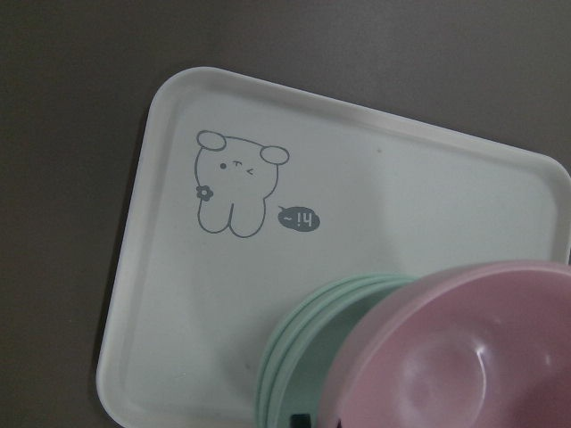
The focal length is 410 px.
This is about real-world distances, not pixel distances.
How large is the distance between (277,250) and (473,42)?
0.684 ft

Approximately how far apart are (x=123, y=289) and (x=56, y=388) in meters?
0.069

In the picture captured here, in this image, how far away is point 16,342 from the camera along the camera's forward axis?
0.776 ft

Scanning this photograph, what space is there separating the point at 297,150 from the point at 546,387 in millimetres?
187

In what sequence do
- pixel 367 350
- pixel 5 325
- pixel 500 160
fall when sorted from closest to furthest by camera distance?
pixel 367 350 → pixel 5 325 → pixel 500 160

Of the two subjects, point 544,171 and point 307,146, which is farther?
point 544,171

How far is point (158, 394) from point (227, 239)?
103mm

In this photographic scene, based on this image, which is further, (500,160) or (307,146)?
(500,160)

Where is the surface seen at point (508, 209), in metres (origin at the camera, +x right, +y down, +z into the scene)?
(0.164, -0.005, 0.306)

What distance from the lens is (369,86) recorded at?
0.284m

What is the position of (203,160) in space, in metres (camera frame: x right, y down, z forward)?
(-0.051, -0.035, 0.259)

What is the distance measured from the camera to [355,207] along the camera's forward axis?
0.921ft

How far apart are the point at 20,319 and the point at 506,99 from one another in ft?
1.166

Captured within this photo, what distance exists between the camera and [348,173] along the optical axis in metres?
0.280

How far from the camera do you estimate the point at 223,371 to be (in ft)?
0.856

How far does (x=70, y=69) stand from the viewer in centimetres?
24.4

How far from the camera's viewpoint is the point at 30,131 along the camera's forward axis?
0.239 metres

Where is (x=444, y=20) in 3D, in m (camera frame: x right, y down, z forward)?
(0.114, -0.141, 0.298)

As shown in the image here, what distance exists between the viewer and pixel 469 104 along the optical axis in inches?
11.85

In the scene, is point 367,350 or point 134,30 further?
point 134,30

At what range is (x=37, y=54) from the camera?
240 millimetres

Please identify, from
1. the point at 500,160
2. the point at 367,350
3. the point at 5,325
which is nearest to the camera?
the point at 367,350

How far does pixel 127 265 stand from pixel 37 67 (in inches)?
4.97
